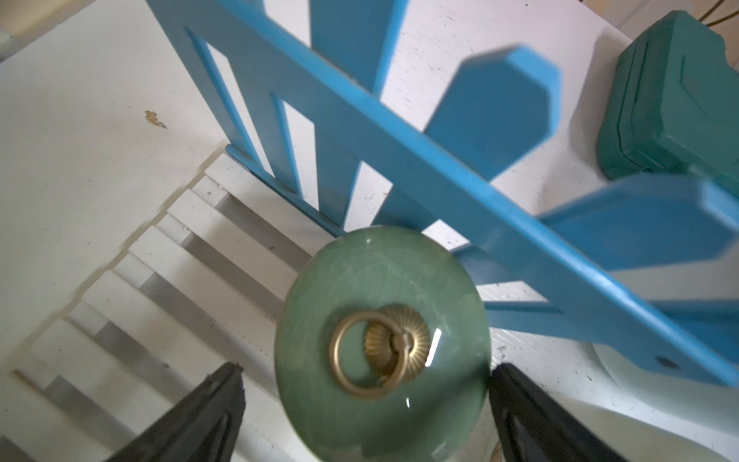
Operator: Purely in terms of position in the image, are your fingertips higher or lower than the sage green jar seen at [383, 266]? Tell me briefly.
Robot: In the image, the fingertips appear lower than the sage green jar seen at [383, 266].
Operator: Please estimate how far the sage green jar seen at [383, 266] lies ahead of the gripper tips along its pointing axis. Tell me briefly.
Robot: Around 1.4 cm forward.
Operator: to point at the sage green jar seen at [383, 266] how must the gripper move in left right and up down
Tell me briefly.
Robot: 0.5 cm to the right and 3.5 cm up.
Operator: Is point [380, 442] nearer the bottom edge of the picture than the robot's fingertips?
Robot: Yes.
